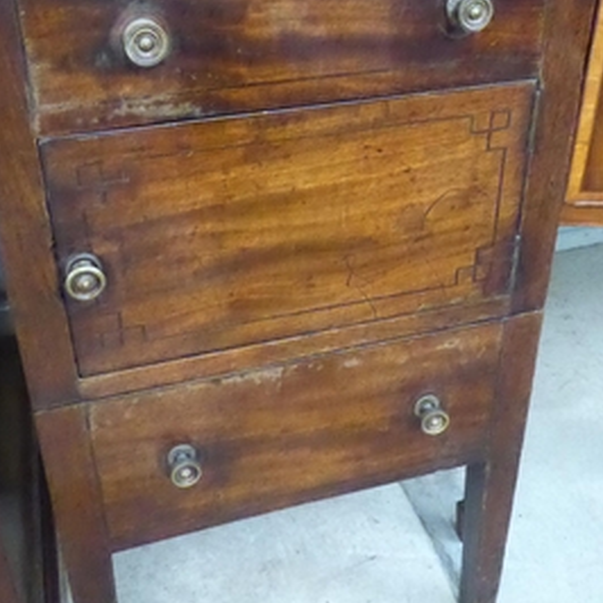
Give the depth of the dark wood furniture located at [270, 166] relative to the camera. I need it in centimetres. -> 88
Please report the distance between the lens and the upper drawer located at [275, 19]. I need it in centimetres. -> 82
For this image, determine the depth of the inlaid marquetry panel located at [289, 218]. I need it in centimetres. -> 91
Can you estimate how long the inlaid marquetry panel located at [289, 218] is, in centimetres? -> 39
